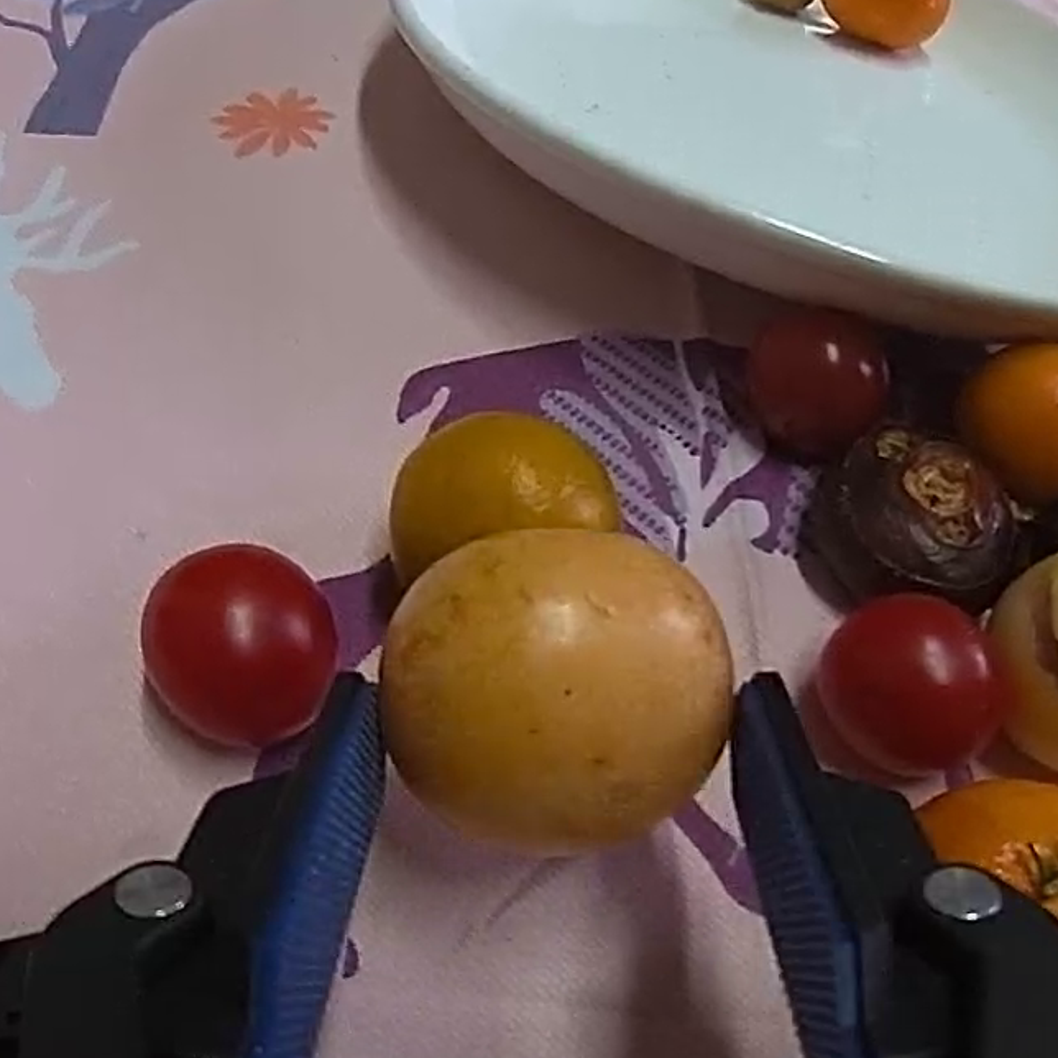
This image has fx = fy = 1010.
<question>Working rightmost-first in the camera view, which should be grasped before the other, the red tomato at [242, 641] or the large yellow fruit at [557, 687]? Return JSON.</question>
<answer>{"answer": "the large yellow fruit"}</answer>
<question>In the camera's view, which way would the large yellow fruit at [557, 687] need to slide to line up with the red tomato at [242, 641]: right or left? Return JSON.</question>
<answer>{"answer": "left"}</answer>
